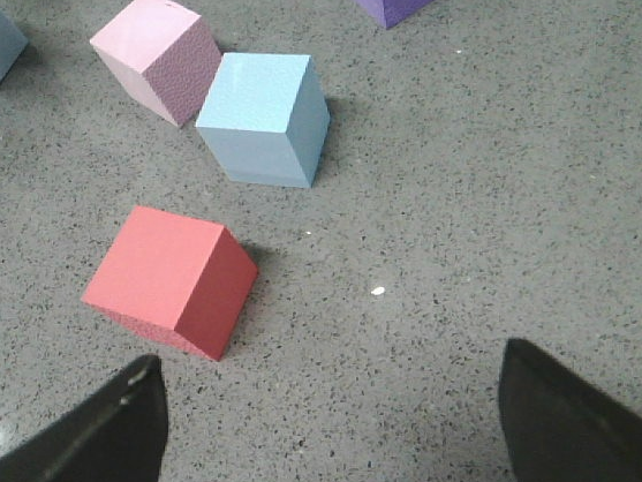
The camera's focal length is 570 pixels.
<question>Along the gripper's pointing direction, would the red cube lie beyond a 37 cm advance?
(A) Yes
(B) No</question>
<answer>(B) No</answer>
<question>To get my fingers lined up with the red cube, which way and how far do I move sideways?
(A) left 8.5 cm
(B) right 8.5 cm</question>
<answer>(A) left 8.5 cm</answer>
